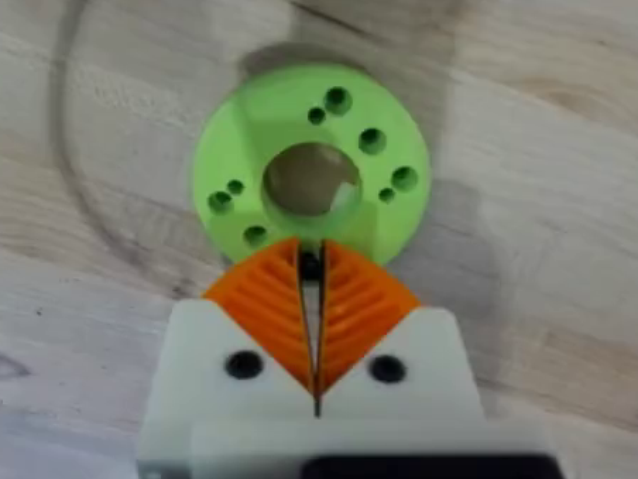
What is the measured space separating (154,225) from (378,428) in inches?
5.74

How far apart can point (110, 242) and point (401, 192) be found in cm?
12.6

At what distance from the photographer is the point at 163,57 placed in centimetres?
18.9

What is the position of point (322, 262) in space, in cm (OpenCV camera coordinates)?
(0.1, 0.8, 18.9)

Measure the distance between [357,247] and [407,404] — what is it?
0.295ft

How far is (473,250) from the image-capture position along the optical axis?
0.760 feet

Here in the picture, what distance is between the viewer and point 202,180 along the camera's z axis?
0.624 ft

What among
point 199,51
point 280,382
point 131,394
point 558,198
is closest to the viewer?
point 280,382

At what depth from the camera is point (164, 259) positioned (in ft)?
0.75

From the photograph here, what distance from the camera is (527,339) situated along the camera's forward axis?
0.838 feet

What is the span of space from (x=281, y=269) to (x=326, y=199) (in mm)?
49

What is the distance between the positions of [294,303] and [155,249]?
0.285 feet

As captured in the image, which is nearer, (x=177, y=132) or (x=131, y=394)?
(x=177, y=132)

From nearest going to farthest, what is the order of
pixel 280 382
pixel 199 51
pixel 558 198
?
pixel 280 382 → pixel 199 51 → pixel 558 198

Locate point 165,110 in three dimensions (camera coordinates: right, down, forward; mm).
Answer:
(-60, -50, 198)

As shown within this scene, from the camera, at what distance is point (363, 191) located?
0.19 meters

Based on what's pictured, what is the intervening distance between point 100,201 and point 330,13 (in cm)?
12.0

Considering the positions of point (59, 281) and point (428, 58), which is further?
point (59, 281)

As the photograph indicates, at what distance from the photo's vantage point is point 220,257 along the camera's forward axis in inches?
9.00

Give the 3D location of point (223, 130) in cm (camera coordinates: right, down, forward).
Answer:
(-3.4, -3.9, 18.2)

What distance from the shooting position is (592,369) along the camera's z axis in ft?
0.87

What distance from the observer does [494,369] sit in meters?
0.26

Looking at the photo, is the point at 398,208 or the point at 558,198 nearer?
the point at 398,208
